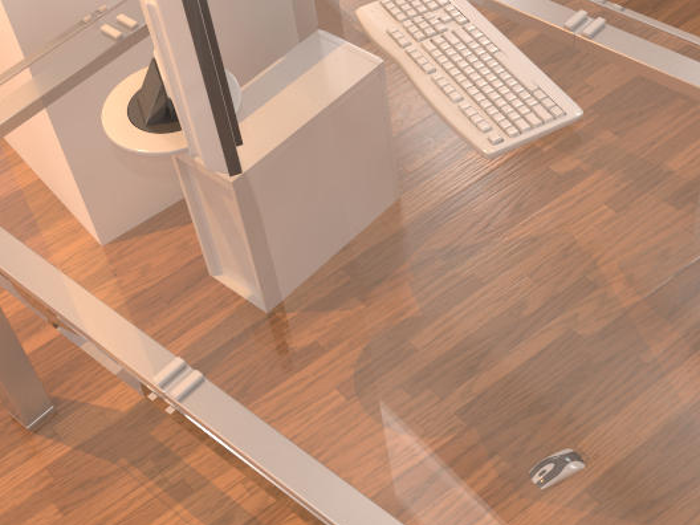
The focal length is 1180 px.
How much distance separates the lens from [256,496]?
93.9 inches

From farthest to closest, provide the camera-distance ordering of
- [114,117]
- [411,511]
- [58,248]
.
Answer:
1. [114,117]
2. [58,248]
3. [411,511]

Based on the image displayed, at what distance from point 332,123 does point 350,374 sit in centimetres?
53

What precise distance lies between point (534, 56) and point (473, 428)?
78cm

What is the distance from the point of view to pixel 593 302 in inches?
65.4

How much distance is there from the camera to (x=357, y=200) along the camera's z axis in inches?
73.1

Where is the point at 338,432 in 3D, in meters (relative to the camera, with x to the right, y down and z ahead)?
(-0.02, 0.23, 1.56)

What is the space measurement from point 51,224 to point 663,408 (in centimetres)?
100

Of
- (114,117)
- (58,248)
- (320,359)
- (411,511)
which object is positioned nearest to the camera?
(411,511)

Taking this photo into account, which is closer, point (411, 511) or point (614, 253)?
point (411, 511)

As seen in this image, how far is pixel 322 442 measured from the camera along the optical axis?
1.56 meters

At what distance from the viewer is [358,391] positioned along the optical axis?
5.27 feet

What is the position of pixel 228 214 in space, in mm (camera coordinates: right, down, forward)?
(-192, -76, 1873)

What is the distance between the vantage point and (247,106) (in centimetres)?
205

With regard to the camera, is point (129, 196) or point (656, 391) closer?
point (656, 391)

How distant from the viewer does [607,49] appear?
6.67ft

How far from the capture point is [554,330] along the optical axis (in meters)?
1.64

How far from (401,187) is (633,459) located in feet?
1.97

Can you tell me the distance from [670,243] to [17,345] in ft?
4.49

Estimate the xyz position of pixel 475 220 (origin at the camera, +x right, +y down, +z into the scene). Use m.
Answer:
(0.19, -0.06, 1.80)

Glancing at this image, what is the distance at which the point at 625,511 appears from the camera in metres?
1.43

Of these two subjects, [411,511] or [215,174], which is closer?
[411,511]

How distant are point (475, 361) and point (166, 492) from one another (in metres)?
1.03
